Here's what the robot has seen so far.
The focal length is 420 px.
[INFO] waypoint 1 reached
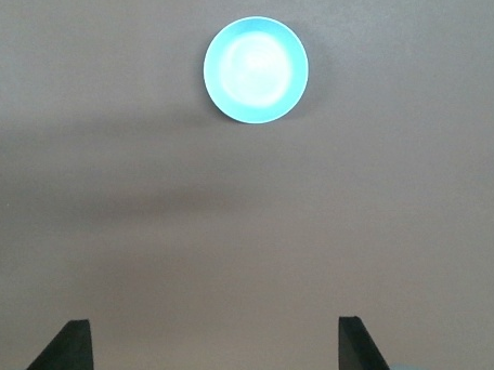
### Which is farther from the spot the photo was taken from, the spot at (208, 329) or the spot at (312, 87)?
The spot at (208, 329)

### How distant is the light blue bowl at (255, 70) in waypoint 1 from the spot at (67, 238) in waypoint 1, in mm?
345mm

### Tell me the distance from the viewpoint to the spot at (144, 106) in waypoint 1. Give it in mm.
531mm

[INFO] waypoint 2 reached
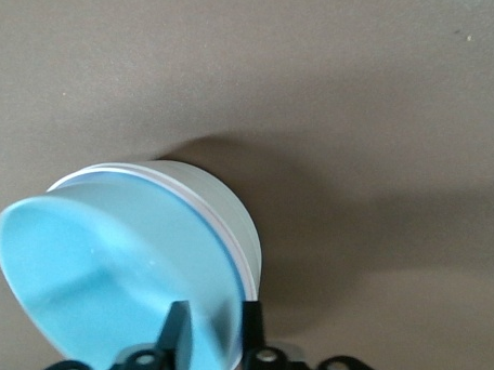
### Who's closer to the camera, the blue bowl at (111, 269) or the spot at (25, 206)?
The spot at (25, 206)

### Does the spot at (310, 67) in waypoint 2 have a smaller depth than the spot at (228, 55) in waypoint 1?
Yes

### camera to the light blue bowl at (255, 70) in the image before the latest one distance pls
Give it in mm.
511mm

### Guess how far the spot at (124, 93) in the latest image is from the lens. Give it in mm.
219mm

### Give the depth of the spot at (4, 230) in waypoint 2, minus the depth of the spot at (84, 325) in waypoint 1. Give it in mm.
28mm

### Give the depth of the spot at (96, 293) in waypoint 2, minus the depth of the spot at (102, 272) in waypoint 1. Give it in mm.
-383mm

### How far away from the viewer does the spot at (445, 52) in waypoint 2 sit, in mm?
169mm

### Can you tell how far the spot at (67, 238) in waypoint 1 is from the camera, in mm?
581mm

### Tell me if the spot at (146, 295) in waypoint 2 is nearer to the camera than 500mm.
Yes

